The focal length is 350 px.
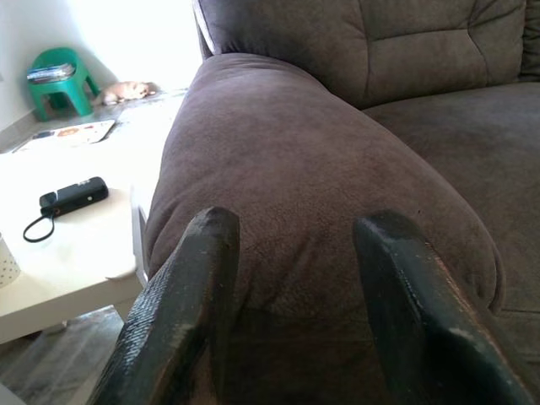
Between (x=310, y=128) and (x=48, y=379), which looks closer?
(x=310, y=128)

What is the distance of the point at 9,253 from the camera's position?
20.15 inches

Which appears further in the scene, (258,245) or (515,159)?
(515,159)

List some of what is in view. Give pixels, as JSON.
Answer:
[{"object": "green stool", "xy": [56, 79]}]

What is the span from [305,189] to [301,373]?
175mm

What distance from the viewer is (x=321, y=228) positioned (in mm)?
197

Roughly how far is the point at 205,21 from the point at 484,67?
0.59 metres

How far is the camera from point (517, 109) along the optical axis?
54.5 centimetres

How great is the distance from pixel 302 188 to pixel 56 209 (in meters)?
0.61

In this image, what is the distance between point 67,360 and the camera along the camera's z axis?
0.78 meters

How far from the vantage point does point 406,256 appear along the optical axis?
0.228 ft

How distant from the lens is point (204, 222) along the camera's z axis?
0.288ft

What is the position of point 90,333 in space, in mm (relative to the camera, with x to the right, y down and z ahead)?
(-460, 332, 833)

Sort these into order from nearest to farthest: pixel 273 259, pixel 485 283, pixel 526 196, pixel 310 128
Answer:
pixel 273 259
pixel 485 283
pixel 310 128
pixel 526 196

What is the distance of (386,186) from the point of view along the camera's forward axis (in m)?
0.22

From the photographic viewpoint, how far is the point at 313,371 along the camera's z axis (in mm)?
289

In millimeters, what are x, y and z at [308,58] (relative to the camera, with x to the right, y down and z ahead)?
(61, -267, 643)

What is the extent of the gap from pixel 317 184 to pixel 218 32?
1.842 ft
